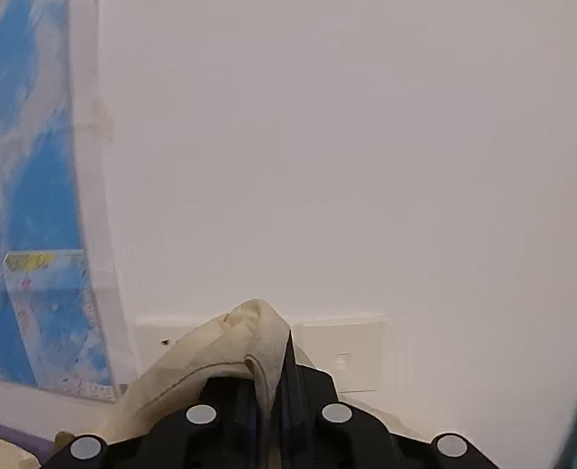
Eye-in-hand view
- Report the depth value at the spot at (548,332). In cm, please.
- roughly 38.0 centimeters
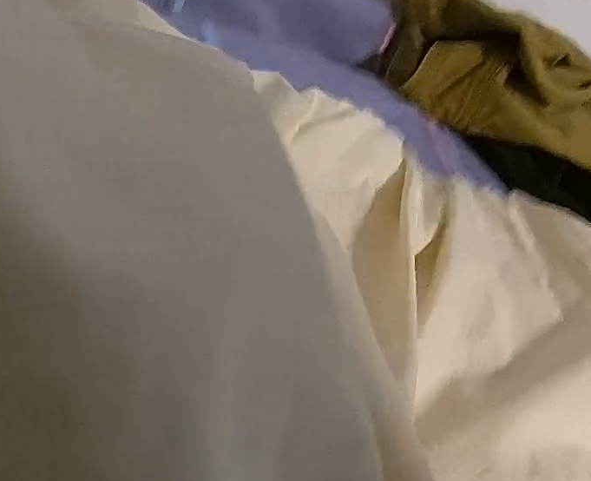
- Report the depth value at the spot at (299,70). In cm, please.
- roughly 31.2 centimeters
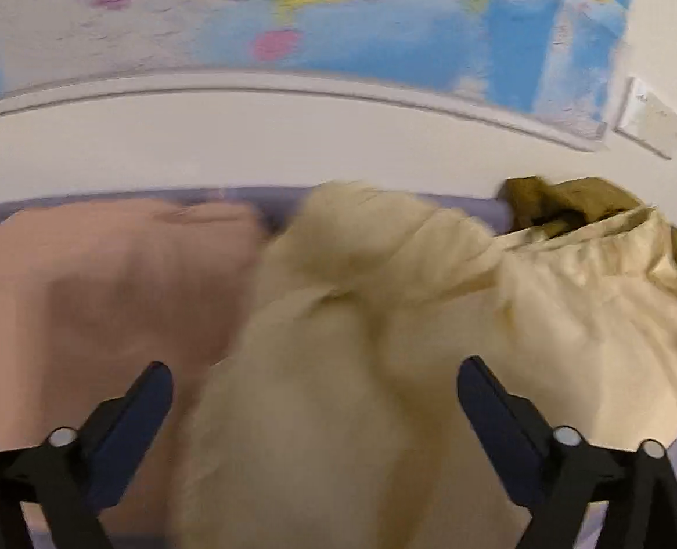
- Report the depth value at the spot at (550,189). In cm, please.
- roughly 34.3 centimeters
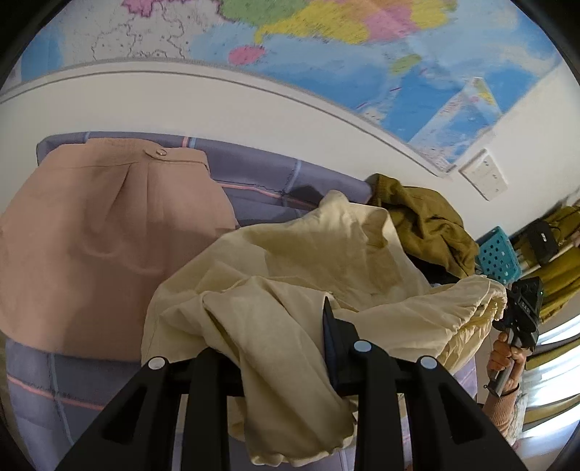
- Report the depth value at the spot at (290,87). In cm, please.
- roughly 21.3 centimeters
